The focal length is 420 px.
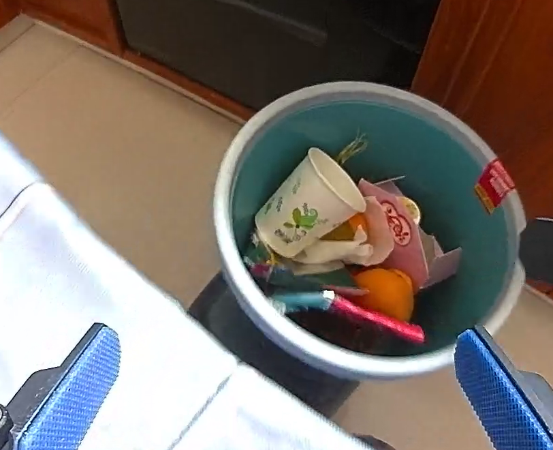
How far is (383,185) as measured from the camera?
361 millimetres

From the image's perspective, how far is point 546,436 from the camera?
6.2 centimetres

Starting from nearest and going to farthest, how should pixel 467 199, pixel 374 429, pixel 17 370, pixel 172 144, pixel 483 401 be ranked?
pixel 483 401
pixel 17 370
pixel 467 199
pixel 374 429
pixel 172 144

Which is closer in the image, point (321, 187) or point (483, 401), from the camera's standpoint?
point (483, 401)

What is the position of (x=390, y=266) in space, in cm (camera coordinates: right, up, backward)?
(10.0, -3.7, -35.8)

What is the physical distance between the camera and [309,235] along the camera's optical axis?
344 mm

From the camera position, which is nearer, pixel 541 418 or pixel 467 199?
pixel 541 418

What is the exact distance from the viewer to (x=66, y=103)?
2.783 feet

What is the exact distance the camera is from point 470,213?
13.06 inches

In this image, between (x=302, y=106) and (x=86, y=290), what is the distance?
209mm

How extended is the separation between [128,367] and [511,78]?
42.9cm

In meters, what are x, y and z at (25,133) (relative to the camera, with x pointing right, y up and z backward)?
(-0.570, 0.202, -0.811)

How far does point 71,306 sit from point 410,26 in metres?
0.413

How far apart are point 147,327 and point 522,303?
0.689 metres

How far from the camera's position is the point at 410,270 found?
1.127 feet

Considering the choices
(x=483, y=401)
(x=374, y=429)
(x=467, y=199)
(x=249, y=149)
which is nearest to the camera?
(x=483, y=401)

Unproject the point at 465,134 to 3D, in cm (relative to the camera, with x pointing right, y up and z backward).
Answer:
(15.2, 7.2, -30.8)

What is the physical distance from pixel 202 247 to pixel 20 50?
0.823 m

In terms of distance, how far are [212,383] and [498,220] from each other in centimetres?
24.8

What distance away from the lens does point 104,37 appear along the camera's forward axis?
0.788 metres

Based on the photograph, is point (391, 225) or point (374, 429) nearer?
point (391, 225)

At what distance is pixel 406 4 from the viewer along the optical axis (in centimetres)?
38.1

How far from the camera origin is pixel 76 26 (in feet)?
2.723
